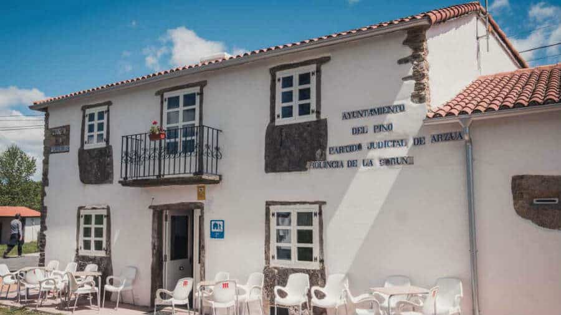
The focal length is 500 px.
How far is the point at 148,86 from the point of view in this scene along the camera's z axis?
459 inches

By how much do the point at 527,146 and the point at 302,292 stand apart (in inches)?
170

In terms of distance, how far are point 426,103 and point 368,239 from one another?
243 centimetres

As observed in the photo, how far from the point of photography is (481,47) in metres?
11.1

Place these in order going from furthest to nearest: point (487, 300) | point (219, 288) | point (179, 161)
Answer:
1. point (179, 161)
2. point (219, 288)
3. point (487, 300)

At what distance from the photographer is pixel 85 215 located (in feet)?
40.8

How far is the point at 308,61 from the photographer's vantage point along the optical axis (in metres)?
9.45

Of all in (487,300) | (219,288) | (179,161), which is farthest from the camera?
(179,161)

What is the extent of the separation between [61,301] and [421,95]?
8.42 meters

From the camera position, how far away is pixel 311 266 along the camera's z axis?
8977 millimetres

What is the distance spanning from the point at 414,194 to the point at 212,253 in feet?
14.4

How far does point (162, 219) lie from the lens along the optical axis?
11281 millimetres

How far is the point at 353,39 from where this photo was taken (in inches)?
343

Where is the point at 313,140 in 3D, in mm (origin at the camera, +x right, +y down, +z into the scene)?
(610, -319, 9203)

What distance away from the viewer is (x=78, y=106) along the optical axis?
1296 cm

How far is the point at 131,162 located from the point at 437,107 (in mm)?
6777

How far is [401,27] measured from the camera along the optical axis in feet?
27.1

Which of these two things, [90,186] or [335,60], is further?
[90,186]

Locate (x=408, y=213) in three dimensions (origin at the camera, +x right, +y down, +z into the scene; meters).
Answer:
(2.06, 0.89, 8.10)

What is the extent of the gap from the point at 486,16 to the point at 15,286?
13931 mm

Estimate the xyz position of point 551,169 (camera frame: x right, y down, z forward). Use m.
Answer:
(3.83, 0.17, 7.09)

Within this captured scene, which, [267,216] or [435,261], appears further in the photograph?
[267,216]
